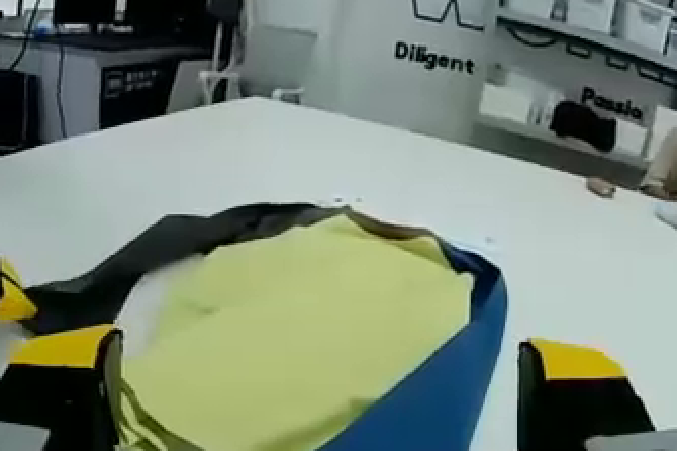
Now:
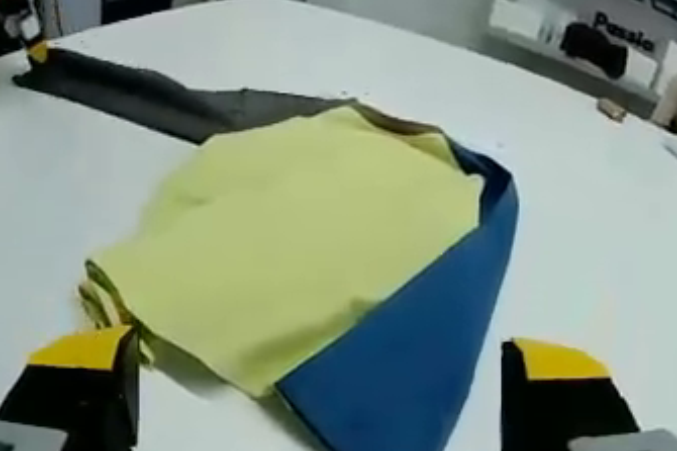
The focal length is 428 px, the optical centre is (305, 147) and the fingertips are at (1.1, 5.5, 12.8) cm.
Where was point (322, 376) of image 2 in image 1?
out of view
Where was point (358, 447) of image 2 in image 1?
out of view
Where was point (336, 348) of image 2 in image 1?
[338, 442]
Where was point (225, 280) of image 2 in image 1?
[233, 384]
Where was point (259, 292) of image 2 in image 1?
[265, 394]
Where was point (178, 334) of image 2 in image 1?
[191, 431]
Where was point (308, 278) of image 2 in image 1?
[309, 380]
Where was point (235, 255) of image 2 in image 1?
[242, 362]
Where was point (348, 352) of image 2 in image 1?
[349, 445]
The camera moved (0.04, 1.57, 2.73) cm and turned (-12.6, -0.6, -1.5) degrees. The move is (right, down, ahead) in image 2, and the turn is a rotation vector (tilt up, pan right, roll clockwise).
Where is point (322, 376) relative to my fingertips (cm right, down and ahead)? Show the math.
Match in image 1: out of view, so can't triangulate
Depth by eye ≈ 19.6 cm
Right of the camera ≈ 0.9 cm
Down from the camera ≈ 11.6 cm
Offset = (right, down, depth) − fingertips = (0.9, 11.6, 19.6) − (1.1, 5.5, 12.8) = (-0.2, 6.1, 6.8) cm
Would closing now pinch that exact spot? no
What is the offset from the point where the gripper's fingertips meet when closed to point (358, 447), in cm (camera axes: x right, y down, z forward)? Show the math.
Match in image 1: out of view, so can't triangulate
Depth by eye ≈ 17.0 cm
Right of the camera ≈ 2.6 cm
Down from the camera ≈ 14.6 cm
Offset = (right, down, depth) − fingertips = (2.6, 14.6, 17.0) − (1.1, 5.5, 12.8) = (1.5, 9.1, 4.2) cm
Would closing now pinch that exact spot? no
